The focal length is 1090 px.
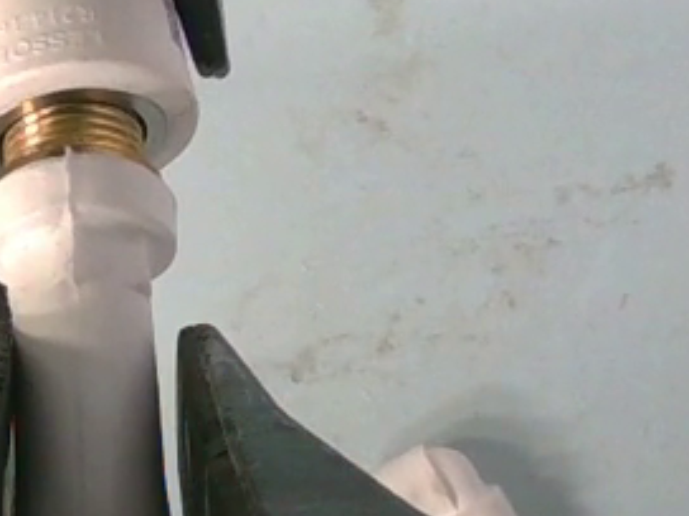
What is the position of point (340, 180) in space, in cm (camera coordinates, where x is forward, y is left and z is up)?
(50.3, 0.4, 3.5)

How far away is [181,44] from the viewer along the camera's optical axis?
6.29 inches

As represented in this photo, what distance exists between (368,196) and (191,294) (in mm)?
91

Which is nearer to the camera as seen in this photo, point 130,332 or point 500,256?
point 130,332

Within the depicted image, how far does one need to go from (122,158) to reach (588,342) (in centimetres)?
38.5

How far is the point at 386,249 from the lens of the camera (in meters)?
0.502

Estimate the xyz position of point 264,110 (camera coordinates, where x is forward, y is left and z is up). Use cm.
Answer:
(50.4, 3.8, 6.8)

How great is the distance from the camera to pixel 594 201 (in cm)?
50.8

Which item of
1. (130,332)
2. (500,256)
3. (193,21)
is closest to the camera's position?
(130,332)

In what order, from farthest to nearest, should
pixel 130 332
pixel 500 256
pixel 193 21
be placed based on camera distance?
1. pixel 500 256
2. pixel 193 21
3. pixel 130 332

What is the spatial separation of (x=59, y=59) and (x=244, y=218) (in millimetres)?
360

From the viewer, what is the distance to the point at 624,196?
1.668 feet

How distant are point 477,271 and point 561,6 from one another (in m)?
0.125

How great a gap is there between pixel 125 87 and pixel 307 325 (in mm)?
356

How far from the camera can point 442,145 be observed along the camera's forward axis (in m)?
0.507

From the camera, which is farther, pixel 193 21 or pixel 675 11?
pixel 675 11

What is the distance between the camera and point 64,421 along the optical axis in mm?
124

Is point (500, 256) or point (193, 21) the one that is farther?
point (500, 256)

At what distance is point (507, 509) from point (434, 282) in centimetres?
10.0

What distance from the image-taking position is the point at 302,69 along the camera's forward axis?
1.662ft

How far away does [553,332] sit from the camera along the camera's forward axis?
0.502 meters

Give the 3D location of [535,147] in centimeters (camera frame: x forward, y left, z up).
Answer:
(50.8, -8.1, 4.9)

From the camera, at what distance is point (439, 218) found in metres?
0.504
